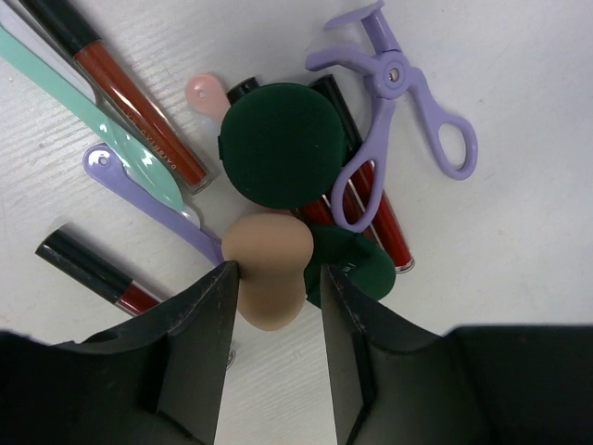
Is the dark green round compact at (283,144) at a shallower depth than point (436,119)? Write 1 for yes and 0 for no.
1
Quick check: how far is point (433,49) from the dark green round compact at (283,144) in millimeters? Digits only.
82
Along the viewing direction, how far away is point (170,221) in millimeters? Digits only.
161
depth from camera for point (512,113)
(Unit: millimeters) Digits only.
177
Which is the closer of the two, point (433,49) or point (517,257)?
point (433,49)
Quick check: how far is point (170,221) from point (253,100) in millimeters? Digits only.
65
